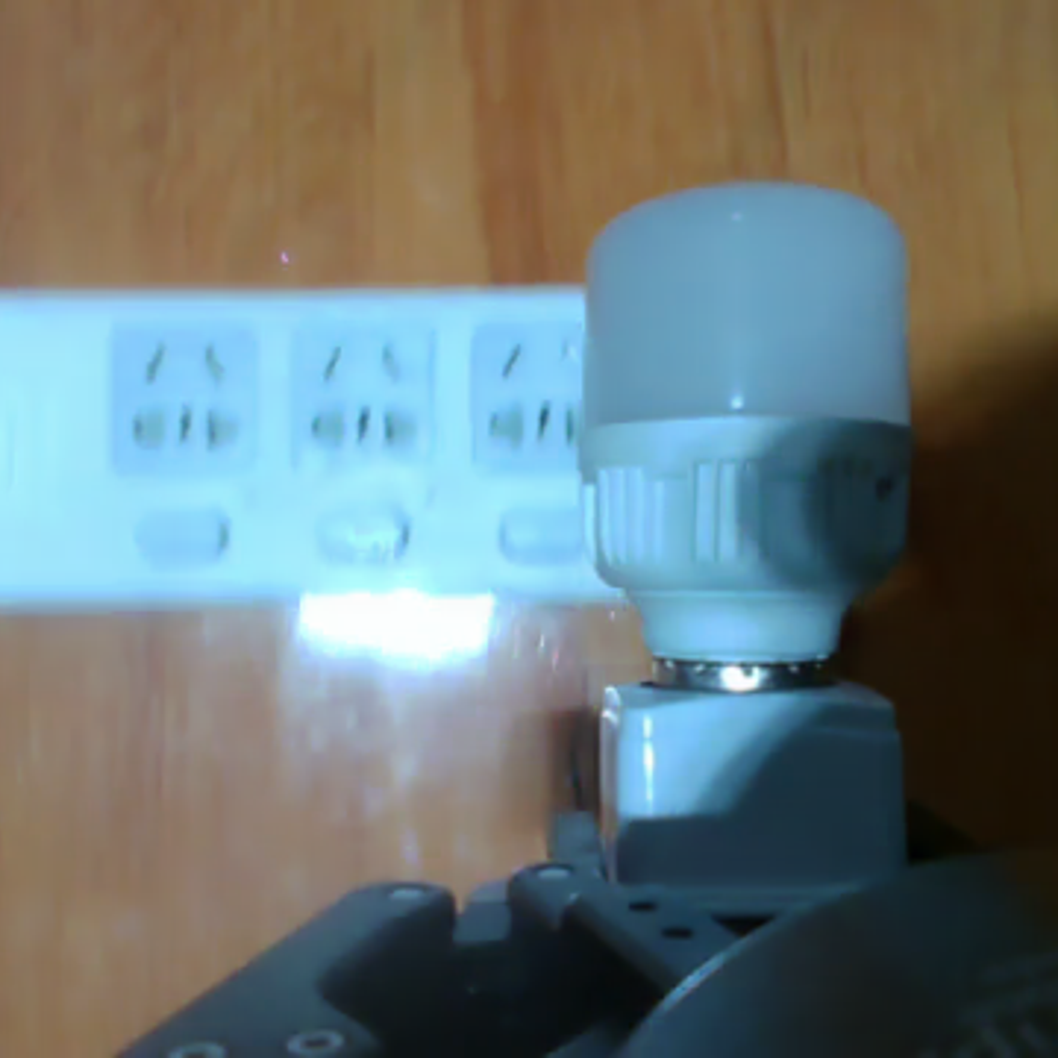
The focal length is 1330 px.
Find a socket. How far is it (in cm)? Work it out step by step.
Position in the image: (524, 357)
Opposite edges: (526, 327), (526, 471)
Size in the image = 471 − 327 = 144 px
Actual size ≈ 3.3 cm
Distance = focal length × actual size / size in the image = 1330 × 3.3 / 144 = 30.5 cm
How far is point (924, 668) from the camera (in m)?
0.33
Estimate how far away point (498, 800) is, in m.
0.34
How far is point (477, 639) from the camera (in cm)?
33.7
